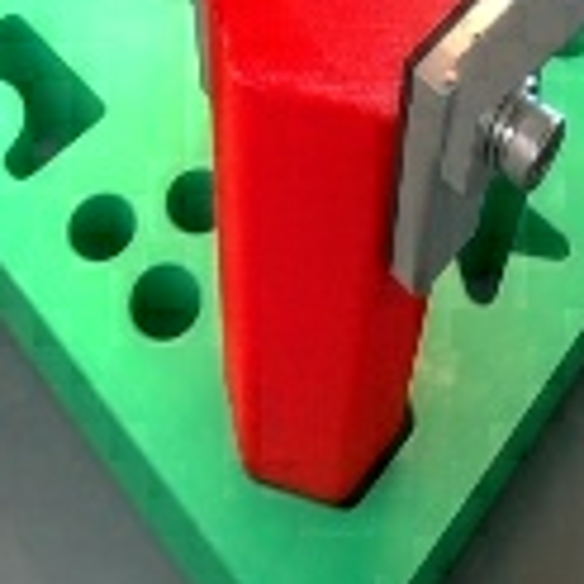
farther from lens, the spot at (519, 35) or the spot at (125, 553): the spot at (125, 553)
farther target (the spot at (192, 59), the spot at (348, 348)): the spot at (192, 59)
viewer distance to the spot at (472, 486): 19cm
